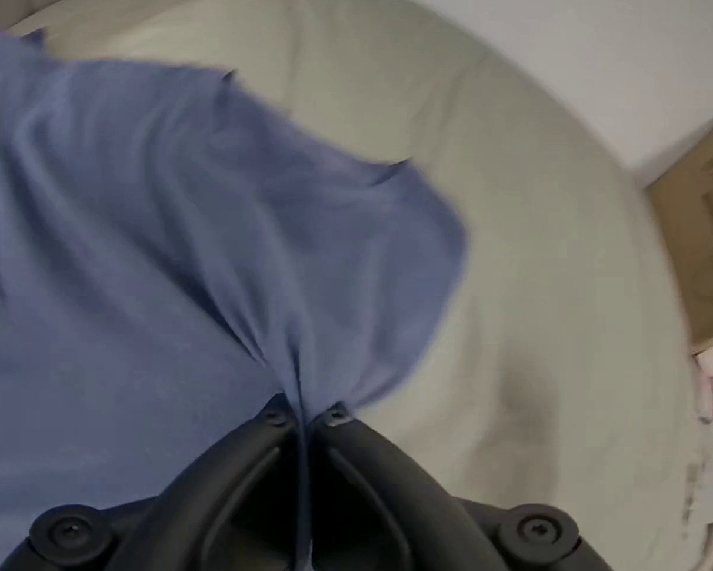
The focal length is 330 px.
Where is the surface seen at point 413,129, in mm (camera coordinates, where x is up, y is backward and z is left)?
(163, -327, -65)

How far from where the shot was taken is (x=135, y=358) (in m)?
0.142

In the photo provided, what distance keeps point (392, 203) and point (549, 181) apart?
329mm

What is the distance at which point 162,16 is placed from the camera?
26.4cm

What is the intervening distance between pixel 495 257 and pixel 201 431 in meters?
0.272

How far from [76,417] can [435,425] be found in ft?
0.679

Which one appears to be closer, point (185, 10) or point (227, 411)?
point (227, 411)

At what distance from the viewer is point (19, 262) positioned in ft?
0.407

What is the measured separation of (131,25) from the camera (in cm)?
24.0

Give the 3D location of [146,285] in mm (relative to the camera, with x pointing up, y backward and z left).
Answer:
(-1, -155, 112)

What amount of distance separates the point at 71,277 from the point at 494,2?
99.4cm

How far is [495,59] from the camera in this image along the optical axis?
65.9cm

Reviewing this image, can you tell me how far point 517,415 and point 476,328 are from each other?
0.259ft

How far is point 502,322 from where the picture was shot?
267 mm

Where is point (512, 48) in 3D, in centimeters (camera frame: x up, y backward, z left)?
(61.4, -69.5, -44.7)

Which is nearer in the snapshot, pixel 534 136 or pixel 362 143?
pixel 362 143

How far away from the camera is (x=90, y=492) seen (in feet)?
0.350

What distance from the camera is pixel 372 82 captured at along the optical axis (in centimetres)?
34.1

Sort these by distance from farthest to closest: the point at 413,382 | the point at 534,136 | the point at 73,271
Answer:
the point at 534,136 → the point at 413,382 → the point at 73,271

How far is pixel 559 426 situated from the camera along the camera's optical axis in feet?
0.837

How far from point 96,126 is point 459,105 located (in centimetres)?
43.2

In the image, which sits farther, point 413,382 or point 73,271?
point 413,382

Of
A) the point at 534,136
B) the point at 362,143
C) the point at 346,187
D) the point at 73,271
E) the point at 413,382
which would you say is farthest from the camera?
the point at 534,136
